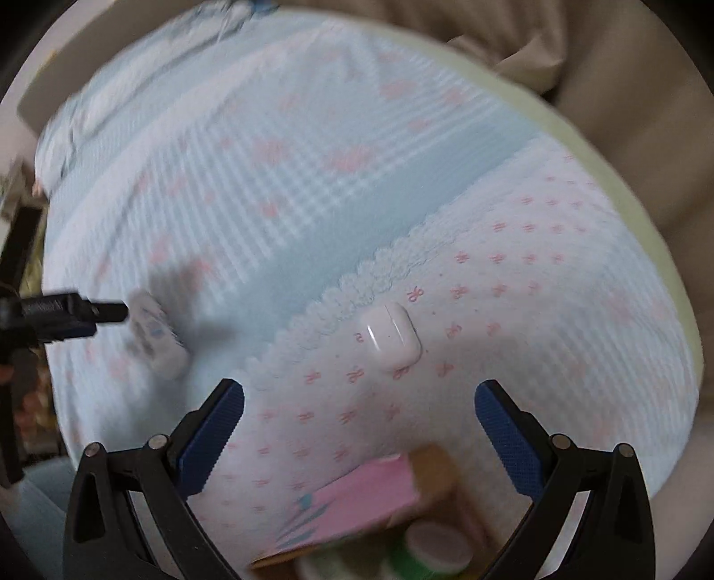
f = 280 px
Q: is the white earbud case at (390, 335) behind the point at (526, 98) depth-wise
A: no
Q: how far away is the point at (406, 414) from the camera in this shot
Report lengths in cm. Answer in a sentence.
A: The depth of the point at (406, 414) is 21.5 cm.
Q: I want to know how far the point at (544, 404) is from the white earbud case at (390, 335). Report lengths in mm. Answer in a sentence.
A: The point at (544, 404) and the white earbud case at (390, 335) are 165 mm apart.
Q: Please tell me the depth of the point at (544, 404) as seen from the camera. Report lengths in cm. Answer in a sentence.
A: Measured from the camera, the point at (544, 404) is 20.0 cm away.
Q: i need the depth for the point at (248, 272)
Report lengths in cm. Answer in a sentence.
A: The camera is separated from the point at (248, 272) by 25.7 cm.
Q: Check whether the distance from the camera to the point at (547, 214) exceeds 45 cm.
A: no
